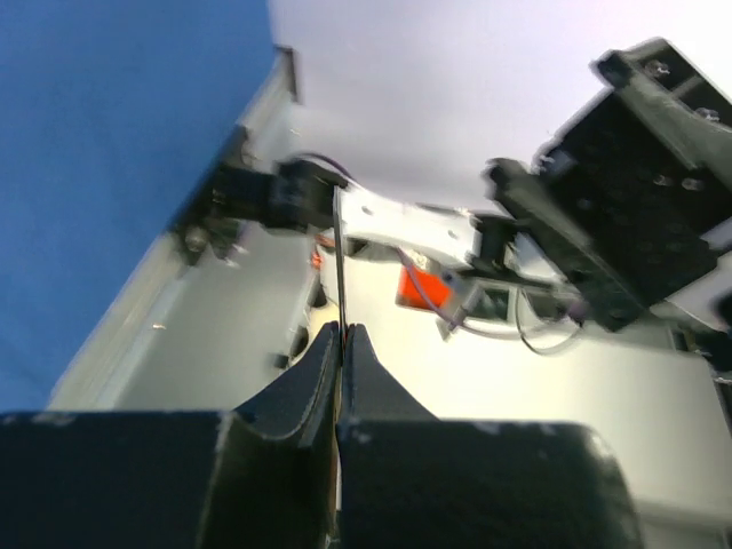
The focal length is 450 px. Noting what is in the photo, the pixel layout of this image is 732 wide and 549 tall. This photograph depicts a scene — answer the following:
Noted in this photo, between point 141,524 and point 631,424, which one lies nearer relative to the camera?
point 141,524

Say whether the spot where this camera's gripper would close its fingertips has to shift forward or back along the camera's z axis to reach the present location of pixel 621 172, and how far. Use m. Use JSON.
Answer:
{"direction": "forward", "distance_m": 0.074}

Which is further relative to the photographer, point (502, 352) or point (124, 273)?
point (502, 352)

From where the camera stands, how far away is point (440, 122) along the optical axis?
0.747 m

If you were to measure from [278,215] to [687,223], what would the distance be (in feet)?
1.255

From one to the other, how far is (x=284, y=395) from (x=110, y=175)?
1.136 ft

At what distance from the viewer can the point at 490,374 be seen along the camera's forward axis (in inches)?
101.95

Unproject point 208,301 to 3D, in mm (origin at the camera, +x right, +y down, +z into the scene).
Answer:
(-198, 28, 575)

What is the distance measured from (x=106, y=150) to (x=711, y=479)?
3.033 metres

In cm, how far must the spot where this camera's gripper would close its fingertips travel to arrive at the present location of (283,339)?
81.7

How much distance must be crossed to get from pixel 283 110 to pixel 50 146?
18.91 inches

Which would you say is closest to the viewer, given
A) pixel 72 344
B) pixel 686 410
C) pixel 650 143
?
pixel 650 143

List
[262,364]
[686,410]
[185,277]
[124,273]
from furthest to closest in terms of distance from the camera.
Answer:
[686,410], [262,364], [185,277], [124,273]

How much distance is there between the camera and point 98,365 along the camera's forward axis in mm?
386

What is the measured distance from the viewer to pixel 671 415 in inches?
94.03

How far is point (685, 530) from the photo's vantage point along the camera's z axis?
2.510 m

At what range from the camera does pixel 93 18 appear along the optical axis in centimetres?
31.6

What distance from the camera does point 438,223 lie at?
56.5cm

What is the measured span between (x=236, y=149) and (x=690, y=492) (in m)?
2.846

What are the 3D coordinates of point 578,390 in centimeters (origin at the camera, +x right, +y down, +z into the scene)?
(119.0, 61.5, 248.0)

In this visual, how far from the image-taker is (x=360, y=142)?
0.801 m

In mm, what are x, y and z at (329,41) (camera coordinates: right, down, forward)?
(-51, -359, 675)

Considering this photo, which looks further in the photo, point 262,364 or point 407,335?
point 407,335

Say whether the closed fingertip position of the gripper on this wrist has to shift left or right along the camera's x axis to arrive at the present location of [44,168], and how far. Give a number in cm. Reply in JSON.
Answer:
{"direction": "left", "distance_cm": 20.7}

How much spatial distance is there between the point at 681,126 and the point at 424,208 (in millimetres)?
400

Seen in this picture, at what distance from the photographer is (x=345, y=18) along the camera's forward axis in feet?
2.119

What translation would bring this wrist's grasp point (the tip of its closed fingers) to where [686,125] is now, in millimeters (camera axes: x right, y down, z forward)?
(134, -79, 28)
